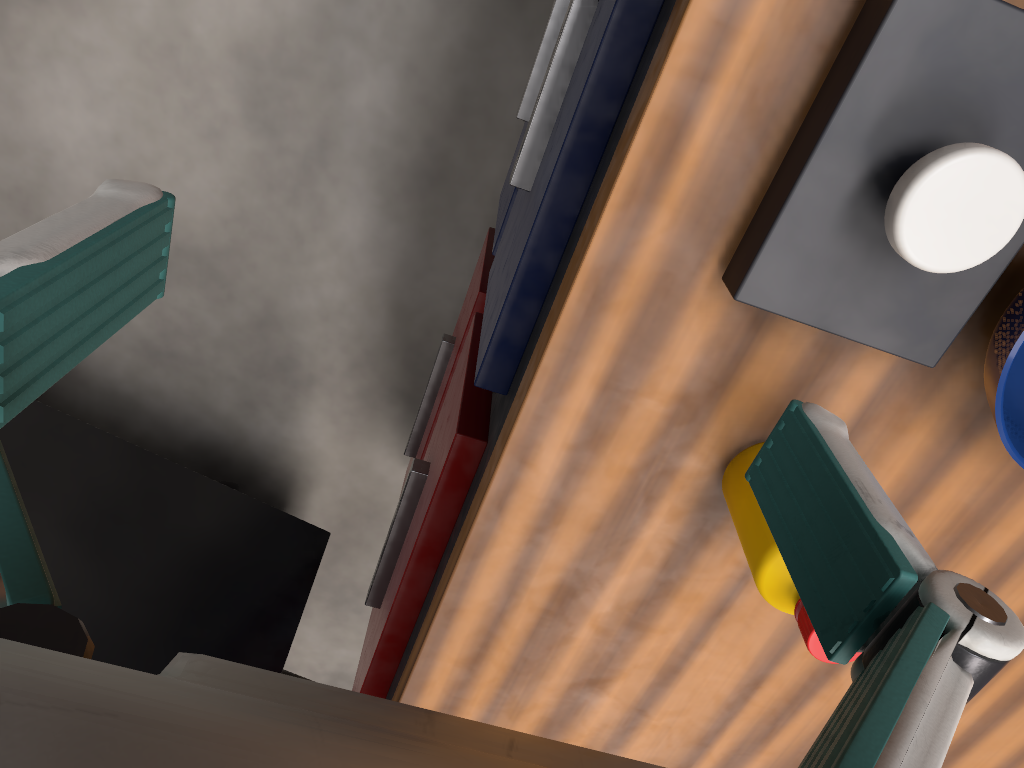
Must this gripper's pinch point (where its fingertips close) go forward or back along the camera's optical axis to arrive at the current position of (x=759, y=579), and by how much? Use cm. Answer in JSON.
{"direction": "forward", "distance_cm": 22.4}

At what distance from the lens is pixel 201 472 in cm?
155.2

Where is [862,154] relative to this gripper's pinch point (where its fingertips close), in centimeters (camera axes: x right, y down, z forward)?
(16.8, -9.7, 17.0)

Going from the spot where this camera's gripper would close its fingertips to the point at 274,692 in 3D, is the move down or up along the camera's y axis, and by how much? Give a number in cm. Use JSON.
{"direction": "down", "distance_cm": 3.2}

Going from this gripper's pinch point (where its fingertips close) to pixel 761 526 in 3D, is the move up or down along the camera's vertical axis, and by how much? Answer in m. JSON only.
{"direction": "down", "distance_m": 0.087}

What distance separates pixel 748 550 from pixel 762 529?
0.017 m

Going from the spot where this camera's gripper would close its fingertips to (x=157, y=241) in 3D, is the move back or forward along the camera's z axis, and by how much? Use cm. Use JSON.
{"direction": "back", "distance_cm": 2.0}

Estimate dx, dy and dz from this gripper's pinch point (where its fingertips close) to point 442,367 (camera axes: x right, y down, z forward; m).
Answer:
(-0.098, -0.016, 0.939)

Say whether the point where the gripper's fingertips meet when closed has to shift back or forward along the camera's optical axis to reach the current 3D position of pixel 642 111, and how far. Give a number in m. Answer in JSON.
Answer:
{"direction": "forward", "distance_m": 0.195}

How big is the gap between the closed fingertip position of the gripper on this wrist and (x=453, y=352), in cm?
88.9

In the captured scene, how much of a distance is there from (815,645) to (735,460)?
12.7 cm

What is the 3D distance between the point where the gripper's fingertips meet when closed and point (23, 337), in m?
0.091

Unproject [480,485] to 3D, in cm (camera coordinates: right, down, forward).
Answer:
(-2.2, 7.1, 51.5)

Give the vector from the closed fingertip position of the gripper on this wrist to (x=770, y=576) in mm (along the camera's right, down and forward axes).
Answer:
(142, 110, 217)

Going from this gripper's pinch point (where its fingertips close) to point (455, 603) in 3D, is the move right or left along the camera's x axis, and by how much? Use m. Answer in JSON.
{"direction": "left", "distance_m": 0.035}

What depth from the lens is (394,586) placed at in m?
0.798

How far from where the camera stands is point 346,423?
4.863ft

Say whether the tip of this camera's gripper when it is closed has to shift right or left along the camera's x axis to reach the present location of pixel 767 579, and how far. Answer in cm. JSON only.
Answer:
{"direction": "right", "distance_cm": 14.1}

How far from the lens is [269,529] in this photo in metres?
1.180
